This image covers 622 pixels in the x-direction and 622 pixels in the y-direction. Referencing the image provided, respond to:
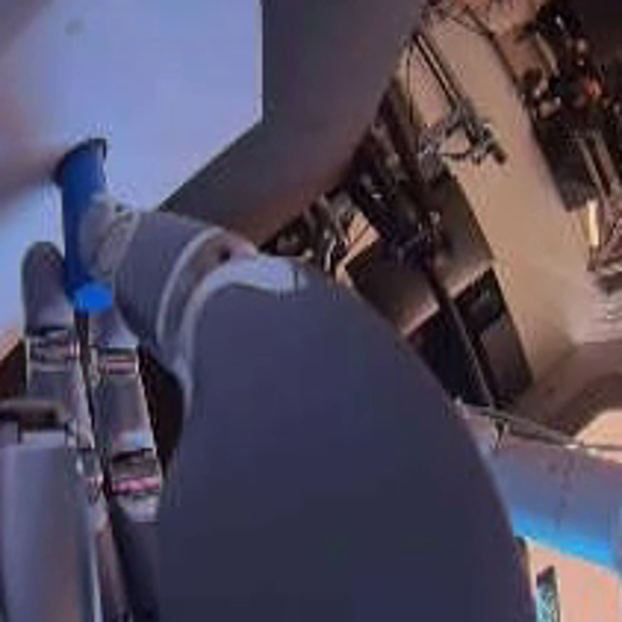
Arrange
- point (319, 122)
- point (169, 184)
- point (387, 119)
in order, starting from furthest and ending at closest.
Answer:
1. point (387, 119)
2. point (319, 122)
3. point (169, 184)

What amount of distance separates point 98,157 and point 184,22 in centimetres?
4.8

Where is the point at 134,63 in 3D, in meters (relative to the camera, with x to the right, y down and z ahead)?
(-0.054, -0.068, 0.114)

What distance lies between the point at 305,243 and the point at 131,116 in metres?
1.381

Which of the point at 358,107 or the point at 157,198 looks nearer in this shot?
the point at 157,198

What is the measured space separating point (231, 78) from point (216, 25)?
0.040 m

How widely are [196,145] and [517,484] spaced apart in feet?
1.390

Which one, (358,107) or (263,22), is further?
(358,107)

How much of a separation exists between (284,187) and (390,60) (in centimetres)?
17.1

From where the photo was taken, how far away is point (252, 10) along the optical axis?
0.463ft

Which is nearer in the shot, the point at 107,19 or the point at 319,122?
the point at 107,19

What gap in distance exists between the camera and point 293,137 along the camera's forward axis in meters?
0.319

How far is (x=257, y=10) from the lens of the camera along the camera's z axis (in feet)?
0.472

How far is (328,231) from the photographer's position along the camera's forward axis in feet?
4.317

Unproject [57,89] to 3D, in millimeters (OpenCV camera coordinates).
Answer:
(-70, -56, 94)

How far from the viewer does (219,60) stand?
0.153 meters

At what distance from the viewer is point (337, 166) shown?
547 mm

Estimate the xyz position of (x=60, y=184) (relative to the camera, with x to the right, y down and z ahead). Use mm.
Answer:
(-83, -38, 116)

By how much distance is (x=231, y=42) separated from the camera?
0.148m

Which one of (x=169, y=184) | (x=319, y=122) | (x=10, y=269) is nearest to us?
(x=10, y=269)

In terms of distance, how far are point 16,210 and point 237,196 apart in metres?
0.235

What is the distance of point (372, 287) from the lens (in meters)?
1.468

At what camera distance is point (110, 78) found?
0.110m
